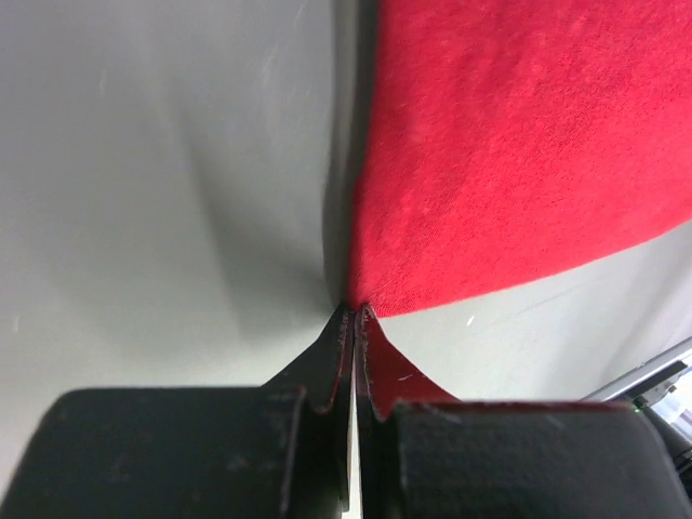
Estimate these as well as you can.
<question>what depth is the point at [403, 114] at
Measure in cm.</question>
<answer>10.4 centimeters</answer>
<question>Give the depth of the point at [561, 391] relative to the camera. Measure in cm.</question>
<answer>34.0 centimeters</answer>
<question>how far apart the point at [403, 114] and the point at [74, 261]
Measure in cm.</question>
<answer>8.6 centimeters</answer>
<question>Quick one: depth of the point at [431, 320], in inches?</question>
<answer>7.1 inches</answer>
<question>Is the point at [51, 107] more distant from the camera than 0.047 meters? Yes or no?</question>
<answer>Yes</answer>
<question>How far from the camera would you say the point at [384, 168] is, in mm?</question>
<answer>113 millimeters</answer>
